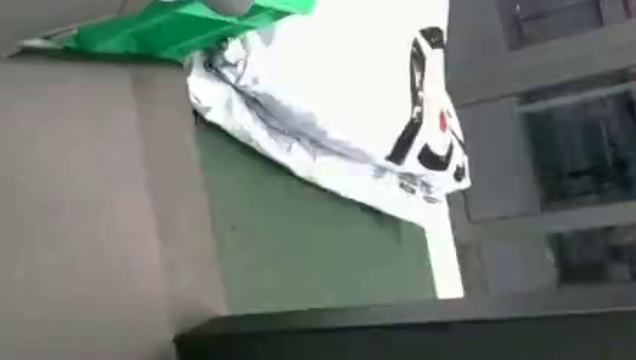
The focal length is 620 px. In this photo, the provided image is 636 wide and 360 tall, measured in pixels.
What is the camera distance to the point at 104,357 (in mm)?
282

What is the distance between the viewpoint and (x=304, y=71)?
40.4 cm

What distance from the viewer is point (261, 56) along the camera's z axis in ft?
1.236

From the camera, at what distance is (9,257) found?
0.250m

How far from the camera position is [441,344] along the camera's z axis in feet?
0.786

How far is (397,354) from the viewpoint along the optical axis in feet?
0.822

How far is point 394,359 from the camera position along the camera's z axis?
0.824 feet

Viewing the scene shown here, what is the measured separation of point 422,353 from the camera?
244 mm
